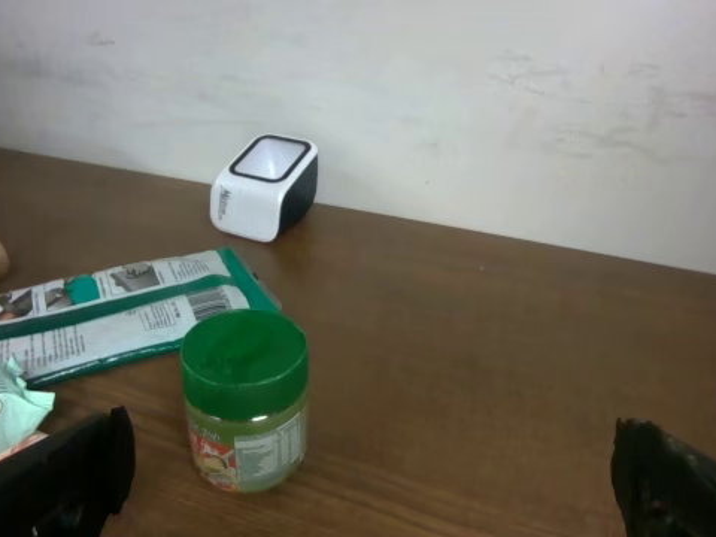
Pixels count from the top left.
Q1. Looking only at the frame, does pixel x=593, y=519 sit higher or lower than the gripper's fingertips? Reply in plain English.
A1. Pixel x=593, y=519 is lower in the frame.

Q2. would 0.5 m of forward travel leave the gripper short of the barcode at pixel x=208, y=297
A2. no

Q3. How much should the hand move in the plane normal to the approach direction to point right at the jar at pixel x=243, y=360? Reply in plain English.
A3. To center the jar at pixel x=243, y=360 on the tool axis, the gripper moves 2.4 in to the left and 3.0 in down.

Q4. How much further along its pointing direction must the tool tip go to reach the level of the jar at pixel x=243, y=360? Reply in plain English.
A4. Along where the gripper points, the separation between its tips and the jar at pixel x=243, y=360 is 5.3 in.

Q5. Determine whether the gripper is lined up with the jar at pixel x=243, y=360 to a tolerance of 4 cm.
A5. no

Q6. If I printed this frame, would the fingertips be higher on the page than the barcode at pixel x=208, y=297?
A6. No.

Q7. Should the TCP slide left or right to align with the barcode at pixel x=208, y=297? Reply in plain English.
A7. In the photo, the barcode at pixel x=208, y=297 is found to the left of the gripper.

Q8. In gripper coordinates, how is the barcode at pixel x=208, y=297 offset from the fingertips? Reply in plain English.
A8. Using the gripper's own axes, the move from the fingertips to the barcode at pixel x=208, y=297 is 5.2 in to the left, 4.8 in down and 11.3 in forward.

